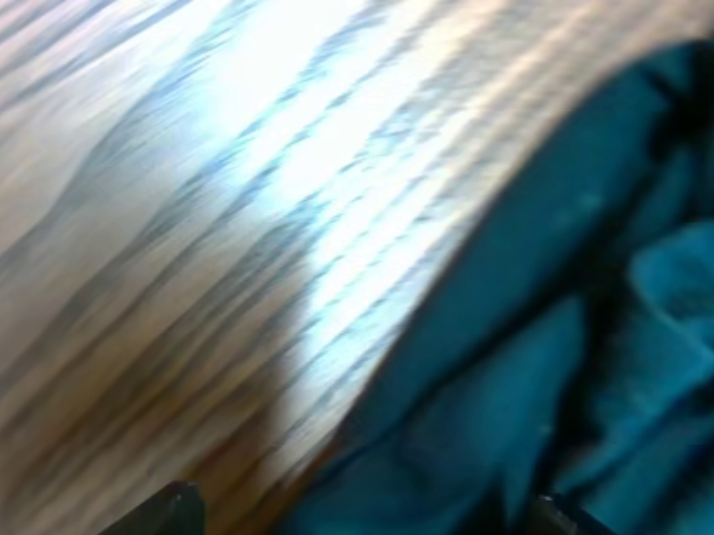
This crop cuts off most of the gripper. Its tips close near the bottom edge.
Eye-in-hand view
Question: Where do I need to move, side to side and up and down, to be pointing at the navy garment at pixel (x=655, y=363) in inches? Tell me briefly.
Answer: About 2.5 in right and 0.3 in up.

